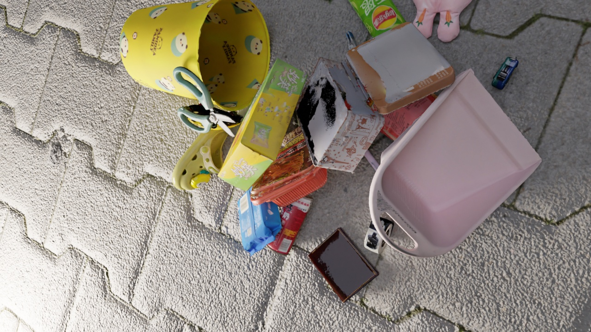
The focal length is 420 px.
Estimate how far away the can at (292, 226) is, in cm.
89.1
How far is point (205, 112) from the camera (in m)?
0.89
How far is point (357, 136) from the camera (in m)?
0.84
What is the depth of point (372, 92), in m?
0.67
